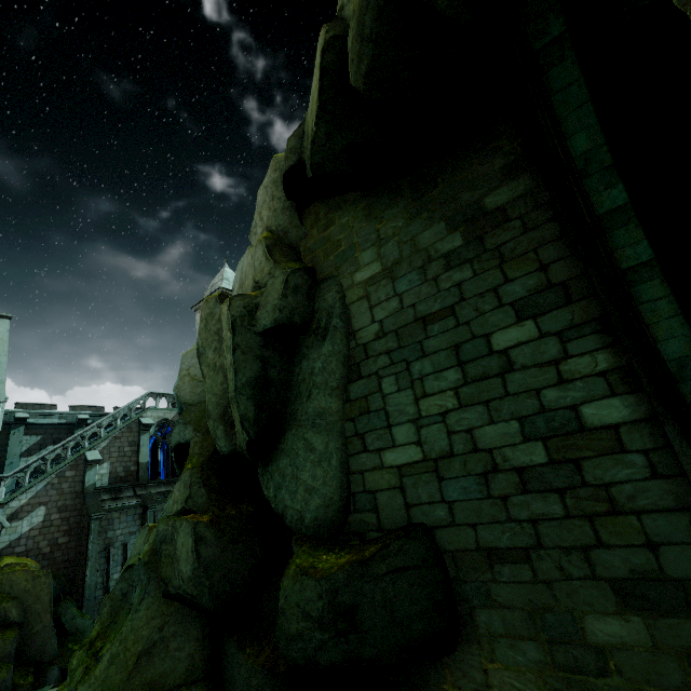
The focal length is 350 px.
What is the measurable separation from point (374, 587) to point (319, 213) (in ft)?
32.9

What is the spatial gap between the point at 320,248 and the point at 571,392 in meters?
7.69

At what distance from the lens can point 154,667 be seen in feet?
29.7

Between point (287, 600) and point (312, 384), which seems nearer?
point (287, 600)

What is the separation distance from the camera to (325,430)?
9.08 metres

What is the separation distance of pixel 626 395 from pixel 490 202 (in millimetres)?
4695

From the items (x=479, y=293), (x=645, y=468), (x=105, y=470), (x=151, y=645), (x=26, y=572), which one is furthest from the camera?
(x=105, y=470)

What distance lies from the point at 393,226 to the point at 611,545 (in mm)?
7909

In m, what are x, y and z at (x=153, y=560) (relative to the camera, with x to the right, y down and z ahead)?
(-5.84, 6.57, 10.53)

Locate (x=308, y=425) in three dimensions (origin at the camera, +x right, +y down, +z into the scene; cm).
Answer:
(-100, 217, 932)

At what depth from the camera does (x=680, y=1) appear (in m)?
3.31

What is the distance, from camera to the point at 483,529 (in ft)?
21.6

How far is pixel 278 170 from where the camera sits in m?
12.3

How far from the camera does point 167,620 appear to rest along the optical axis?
9555 mm

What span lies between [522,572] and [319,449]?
16.3 ft

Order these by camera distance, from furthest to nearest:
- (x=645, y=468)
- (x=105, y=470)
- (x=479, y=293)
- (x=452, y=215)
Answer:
(x=105, y=470) → (x=452, y=215) → (x=479, y=293) → (x=645, y=468)

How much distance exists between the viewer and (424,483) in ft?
24.3

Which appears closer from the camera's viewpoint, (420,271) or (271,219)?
(420,271)

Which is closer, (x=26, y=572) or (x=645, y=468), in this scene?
(x=645, y=468)

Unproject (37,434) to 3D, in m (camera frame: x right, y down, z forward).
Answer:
(-20.14, 5.82, 22.58)

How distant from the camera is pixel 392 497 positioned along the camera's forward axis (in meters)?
7.79

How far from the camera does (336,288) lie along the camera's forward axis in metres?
9.92

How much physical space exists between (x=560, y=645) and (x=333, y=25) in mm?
12978
